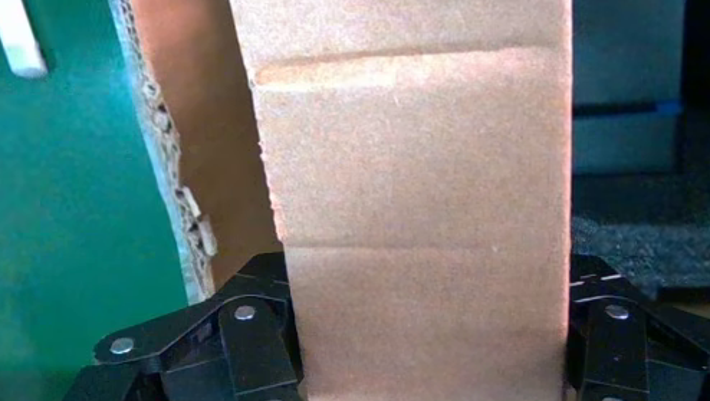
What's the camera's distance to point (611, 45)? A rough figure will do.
40 centimetres
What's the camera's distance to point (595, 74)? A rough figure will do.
40 centimetres
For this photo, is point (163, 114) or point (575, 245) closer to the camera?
Point (163, 114)
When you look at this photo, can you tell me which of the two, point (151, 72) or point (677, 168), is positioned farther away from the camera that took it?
Point (677, 168)
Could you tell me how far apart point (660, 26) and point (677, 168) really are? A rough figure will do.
9 centimetres
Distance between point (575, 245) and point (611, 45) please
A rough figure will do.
13 centimetres
